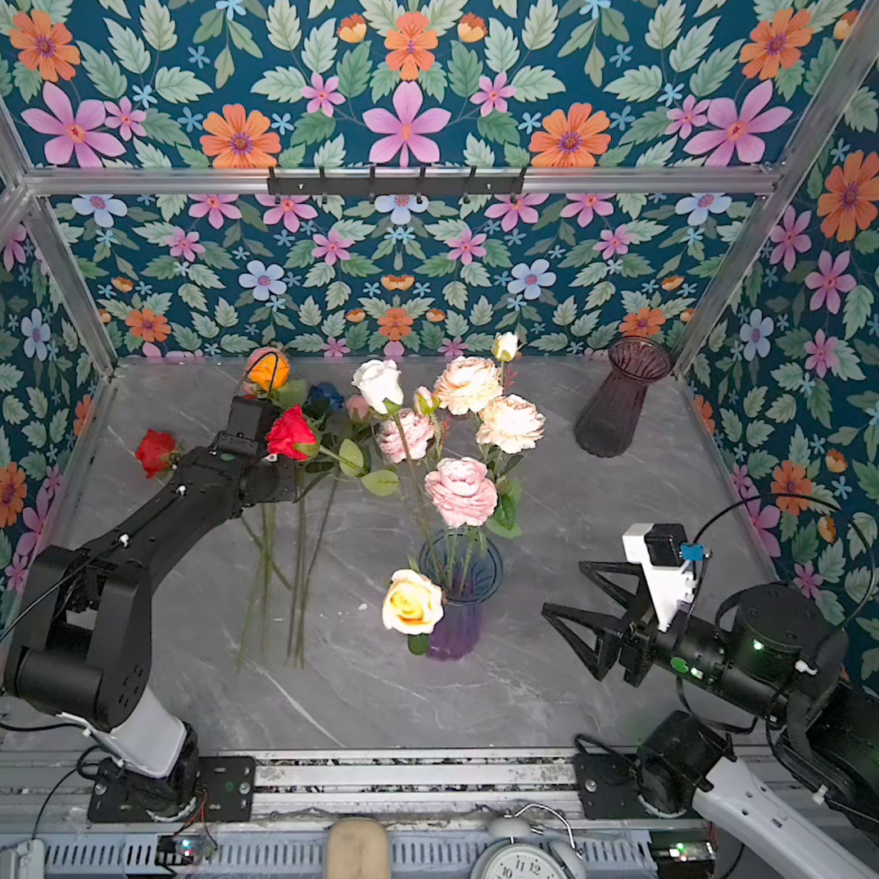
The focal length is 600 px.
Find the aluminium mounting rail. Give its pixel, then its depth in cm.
(501, 785), 76.7 cm
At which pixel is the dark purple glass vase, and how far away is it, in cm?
(607, 426), 107.8 cm
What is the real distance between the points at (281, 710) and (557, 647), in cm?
40.1
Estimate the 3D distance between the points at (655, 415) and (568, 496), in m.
0.28
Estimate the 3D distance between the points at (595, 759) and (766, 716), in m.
0.33
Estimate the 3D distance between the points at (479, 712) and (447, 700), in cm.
4.4
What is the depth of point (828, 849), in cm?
56.7
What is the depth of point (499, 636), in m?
0.88
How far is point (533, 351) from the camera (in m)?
1.24
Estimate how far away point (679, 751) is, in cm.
65.5
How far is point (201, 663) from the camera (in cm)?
85.6
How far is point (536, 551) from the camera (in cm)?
96.4
